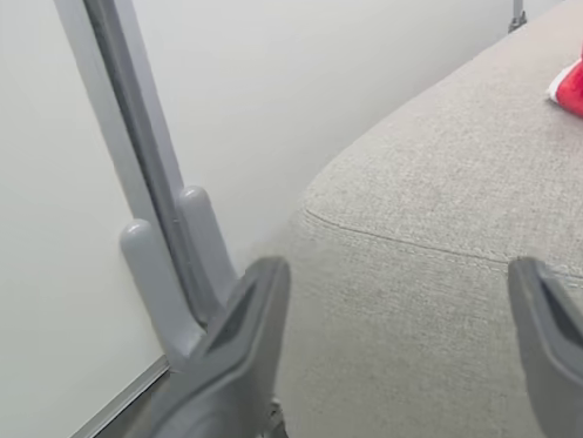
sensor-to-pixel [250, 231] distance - 77.7 centimetres
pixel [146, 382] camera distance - 67.9 centimetres
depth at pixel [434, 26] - 107.2 centimetres
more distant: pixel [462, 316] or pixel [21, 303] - Pixel [21, 303]
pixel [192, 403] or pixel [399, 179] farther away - Pixel [399, 179]
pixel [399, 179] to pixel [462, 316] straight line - 10.6 centimetres
